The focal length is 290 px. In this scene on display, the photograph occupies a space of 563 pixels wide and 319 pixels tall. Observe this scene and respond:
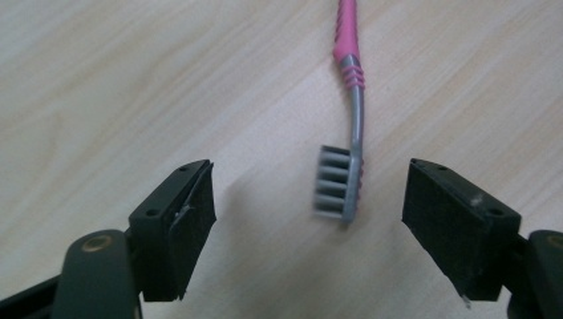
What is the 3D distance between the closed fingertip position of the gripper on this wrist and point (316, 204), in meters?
0.017

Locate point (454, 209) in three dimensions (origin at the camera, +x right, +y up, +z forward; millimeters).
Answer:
(44, -13, 73)

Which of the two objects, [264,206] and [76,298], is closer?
[76,298]

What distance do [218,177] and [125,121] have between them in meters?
0.053

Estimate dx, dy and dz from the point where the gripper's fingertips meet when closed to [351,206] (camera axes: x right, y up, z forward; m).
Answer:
(0.019, -0.012, 0.004)

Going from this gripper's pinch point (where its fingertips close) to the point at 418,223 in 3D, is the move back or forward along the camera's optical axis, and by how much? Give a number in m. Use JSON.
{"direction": "back", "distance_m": 0.023}

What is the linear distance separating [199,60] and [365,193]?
101 mm

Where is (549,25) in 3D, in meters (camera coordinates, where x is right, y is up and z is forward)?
(0.128, 0.064, 0.138)

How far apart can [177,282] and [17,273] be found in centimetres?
10.7

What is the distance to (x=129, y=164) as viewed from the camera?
13.2 centimetres

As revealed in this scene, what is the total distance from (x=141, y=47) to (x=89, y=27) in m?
0.031

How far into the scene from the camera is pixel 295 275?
0.121 m

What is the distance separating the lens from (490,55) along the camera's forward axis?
0.445 feet

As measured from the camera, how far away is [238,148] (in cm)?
13.2

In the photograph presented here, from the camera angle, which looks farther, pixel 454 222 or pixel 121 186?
pixel 121 186

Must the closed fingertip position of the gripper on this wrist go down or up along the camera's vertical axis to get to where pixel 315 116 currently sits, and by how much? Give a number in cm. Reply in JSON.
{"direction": "up", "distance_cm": 2.7}

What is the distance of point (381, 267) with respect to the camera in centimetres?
11.9

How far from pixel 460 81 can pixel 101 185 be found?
17.2 cm

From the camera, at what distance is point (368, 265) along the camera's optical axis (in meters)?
0.119

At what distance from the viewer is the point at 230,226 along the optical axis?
0.125m

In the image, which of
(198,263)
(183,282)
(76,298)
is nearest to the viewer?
(76,298)

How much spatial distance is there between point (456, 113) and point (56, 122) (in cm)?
18.8

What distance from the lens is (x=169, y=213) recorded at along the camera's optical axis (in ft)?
0.223

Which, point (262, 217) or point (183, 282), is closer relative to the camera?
point (183, 282)

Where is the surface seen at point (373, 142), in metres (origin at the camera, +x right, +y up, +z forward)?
(0.041, 0.008, 0.129)

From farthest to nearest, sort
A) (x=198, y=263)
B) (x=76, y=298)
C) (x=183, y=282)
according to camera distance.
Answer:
(x=198, y=263), (x=183, y=282), (x=76, y=298)

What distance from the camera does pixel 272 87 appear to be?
137 millimetres
